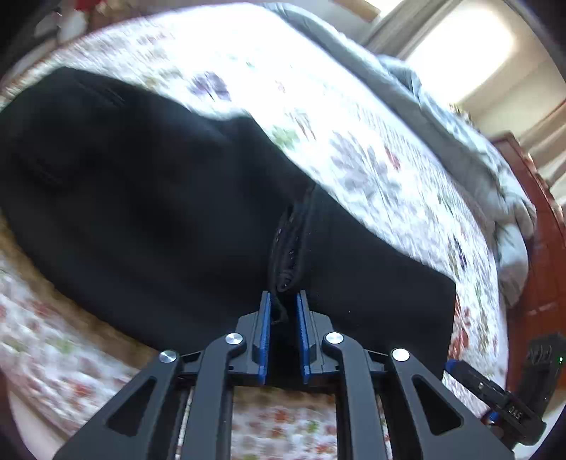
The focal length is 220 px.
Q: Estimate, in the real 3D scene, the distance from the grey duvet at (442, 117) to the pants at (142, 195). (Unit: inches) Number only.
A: 40.7
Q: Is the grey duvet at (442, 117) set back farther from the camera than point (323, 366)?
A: yes
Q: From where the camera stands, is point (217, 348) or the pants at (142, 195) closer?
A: point (217, 348)
